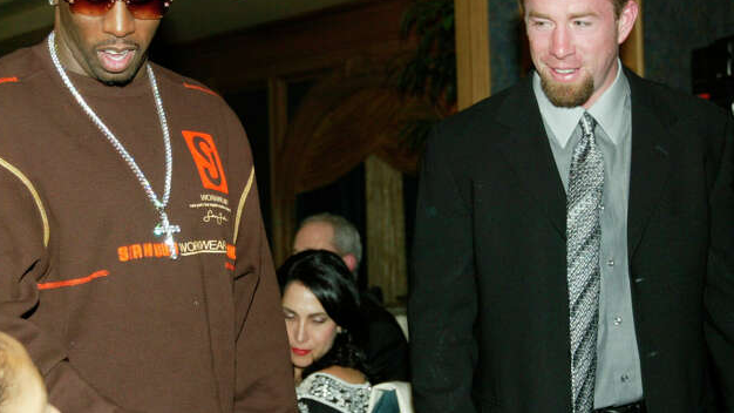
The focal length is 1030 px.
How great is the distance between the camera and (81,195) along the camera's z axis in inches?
55.1

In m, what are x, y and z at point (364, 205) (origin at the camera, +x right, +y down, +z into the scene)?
(-0.02, 0.00, 8.17)

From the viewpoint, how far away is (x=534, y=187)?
1.92 meters

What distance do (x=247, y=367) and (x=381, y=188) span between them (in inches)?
251

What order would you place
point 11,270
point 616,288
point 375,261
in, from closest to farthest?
point 11,270 → point 616,288 → point 375,261

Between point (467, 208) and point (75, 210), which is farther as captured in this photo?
point (467, 208)

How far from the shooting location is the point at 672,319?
6.21 feet

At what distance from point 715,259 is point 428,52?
3.70 meters

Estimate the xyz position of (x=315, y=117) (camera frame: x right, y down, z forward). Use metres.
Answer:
(-0.42, -0.72, 8.40)

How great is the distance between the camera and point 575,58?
189cm

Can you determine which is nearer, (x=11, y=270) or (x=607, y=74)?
(x=11, y=270)

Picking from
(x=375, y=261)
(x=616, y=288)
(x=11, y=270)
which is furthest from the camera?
(x=375, y=261)

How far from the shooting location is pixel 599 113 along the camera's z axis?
1976 millimetres

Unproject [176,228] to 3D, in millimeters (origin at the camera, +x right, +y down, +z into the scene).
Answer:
(-271, 31, 1458)

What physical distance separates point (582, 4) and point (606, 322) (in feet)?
1.90

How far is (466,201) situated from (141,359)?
0.77 meters

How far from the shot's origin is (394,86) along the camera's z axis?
7.73 m

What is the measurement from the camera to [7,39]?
353 inches

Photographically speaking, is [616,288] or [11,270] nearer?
[11,270]

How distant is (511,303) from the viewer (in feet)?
6.22

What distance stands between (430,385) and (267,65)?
7.15 meters

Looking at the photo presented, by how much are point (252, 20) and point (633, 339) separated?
704cm

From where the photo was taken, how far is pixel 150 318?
1.41m
